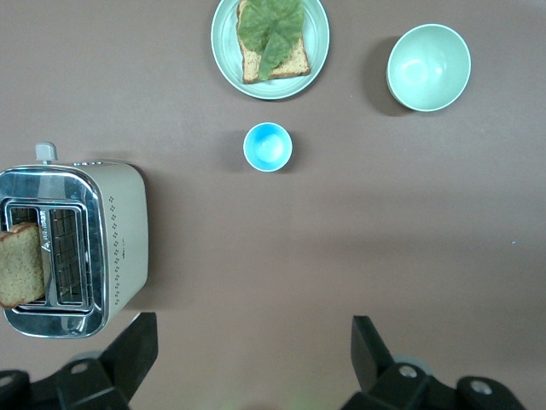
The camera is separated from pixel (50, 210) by 44.4 centimetres.
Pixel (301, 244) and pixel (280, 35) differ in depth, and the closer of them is pixel (280, 35).
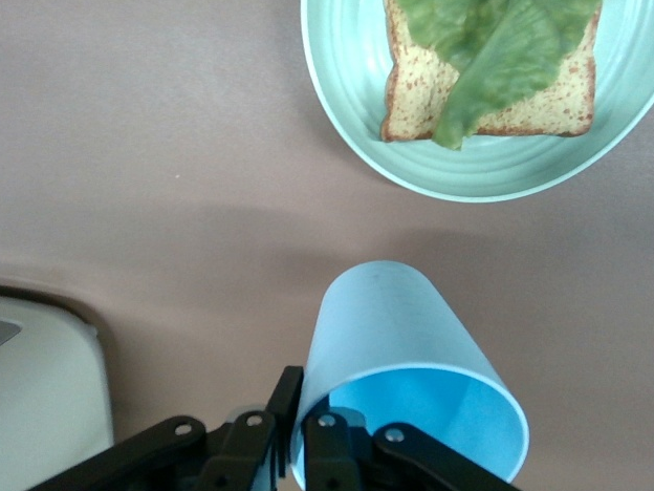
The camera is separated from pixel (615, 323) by 28.8 centimetres.
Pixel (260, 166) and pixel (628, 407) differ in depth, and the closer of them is pixel (260, 166).
